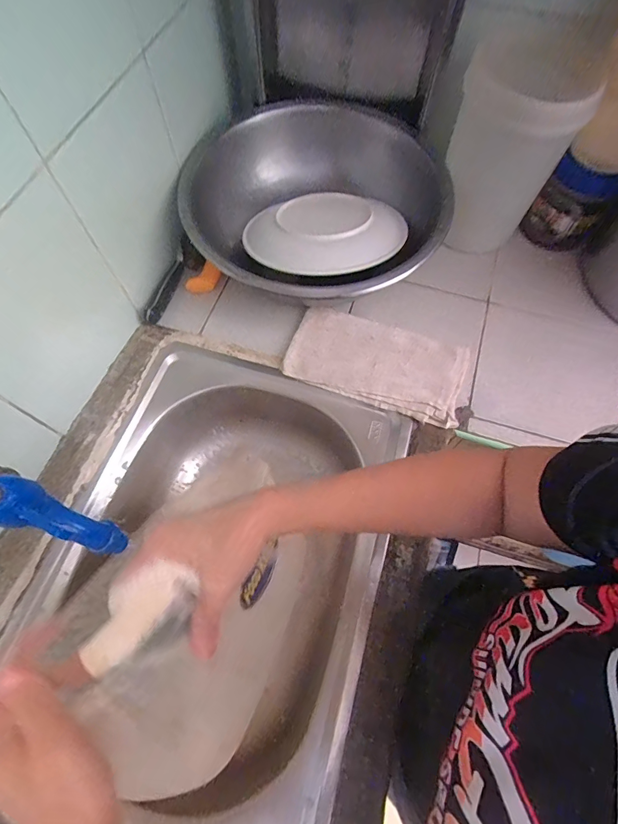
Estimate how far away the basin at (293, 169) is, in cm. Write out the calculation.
Edges: (176, 201), (454, 201)
True span ≈ 41.7 cm
Span in pixels = 454 - 176 = 278 px
Focal length ≈ 400 px
Depth = focal length * true span / span in pixels = 400 * 41.7 / 278 = 60.0 cm
